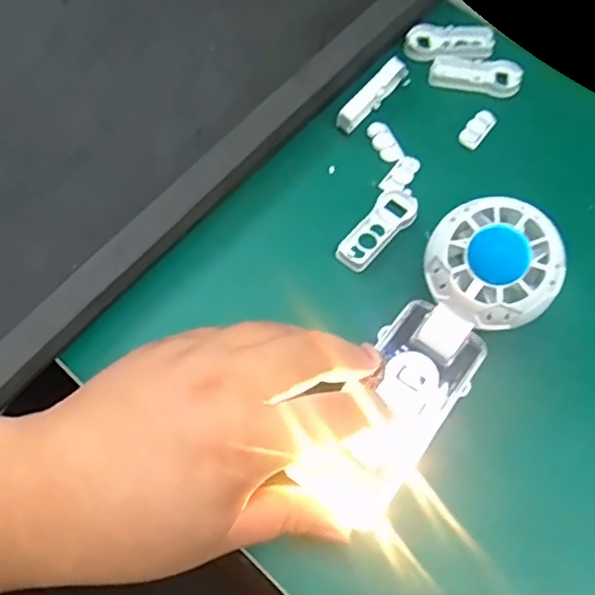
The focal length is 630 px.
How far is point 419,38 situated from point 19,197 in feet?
0.897

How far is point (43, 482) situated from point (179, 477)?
0.159 ft

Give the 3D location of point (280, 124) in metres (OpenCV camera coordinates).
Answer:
(-0.010, -0.099, 0.362)

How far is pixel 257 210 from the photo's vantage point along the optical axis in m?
0.367

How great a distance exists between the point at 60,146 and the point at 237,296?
0.149 metres

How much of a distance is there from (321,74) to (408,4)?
0.081 m

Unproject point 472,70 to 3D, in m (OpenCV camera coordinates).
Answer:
(0.113, -0.147, 0.407)

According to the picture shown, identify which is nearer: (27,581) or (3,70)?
(27,581)

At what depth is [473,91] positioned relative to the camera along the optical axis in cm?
40.4

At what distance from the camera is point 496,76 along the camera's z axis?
40.6 cm

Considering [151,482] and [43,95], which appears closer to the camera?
[151,482]

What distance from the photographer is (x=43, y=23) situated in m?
0.407

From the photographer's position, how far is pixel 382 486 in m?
0.284

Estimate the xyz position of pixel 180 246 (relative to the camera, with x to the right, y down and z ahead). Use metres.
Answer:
(-0.066, -0.029, 0.357)

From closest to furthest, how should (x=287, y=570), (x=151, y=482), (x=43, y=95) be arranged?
(x=151, y=482), (x=287, y=570), (x=43, y=95)

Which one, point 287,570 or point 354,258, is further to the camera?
point 354,258

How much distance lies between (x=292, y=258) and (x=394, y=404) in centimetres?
10.8

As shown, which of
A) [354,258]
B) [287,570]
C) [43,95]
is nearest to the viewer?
[287,570]

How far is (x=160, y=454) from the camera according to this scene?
0.747 feet

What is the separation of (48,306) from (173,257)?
7.3cm

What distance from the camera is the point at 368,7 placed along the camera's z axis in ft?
1.310

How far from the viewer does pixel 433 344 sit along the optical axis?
306mm

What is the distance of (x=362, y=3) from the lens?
1.332ft
